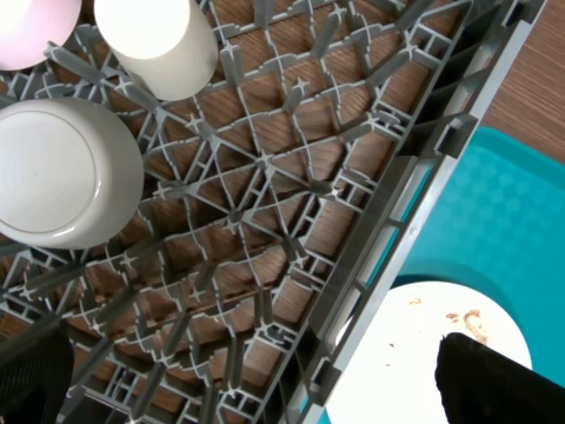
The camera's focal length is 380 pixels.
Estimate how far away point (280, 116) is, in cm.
33.7
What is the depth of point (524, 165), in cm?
34.4
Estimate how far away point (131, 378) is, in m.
0.354
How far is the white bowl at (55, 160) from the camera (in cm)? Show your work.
Real size ≈ 10.0 cm
Edge pixels: (55, 99), (55, 247)
Size in the image = 247 − 99 = 148 px
Distance from the camera = focal length × real size ÷ size in the image = 380 × 10.0 ÷ 148 = 25.7 cm
